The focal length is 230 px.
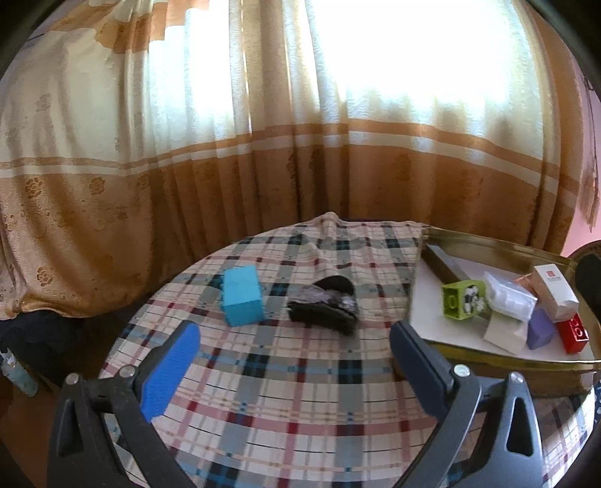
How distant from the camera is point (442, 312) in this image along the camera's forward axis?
0.657 ft

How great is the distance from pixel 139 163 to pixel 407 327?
1.247m

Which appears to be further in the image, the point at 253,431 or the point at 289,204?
the point at 289,204

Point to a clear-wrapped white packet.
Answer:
(508, 298)

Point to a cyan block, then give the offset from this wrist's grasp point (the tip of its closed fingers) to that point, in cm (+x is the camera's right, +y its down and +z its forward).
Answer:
[242,295], offset (-5.1, 0.3, 9.4)

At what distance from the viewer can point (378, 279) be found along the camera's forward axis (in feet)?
0.897

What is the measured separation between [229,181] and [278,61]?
0.446 metres

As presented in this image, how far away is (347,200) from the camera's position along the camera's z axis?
596 millimetres

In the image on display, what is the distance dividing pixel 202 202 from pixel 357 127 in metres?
0.682

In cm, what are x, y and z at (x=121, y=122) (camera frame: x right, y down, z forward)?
(-83.0, -65.2, 72.9)

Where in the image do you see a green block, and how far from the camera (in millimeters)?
[460, 300], 169 millimeters

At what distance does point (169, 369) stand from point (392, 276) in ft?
0.876

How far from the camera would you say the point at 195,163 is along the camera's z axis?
2.635ft

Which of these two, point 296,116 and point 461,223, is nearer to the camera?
point 461,223

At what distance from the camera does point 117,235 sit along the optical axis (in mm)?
814

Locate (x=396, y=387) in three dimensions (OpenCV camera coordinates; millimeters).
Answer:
(83, 105, 151)

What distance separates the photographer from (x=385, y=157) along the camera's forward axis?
50.3 cm

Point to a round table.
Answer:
(285,393)

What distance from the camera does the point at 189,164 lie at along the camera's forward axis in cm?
84.6

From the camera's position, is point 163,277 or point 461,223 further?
point 163,277

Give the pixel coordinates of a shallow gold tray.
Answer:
(499, 246)

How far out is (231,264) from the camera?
31.5 centimetres

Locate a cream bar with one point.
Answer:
(503,332)
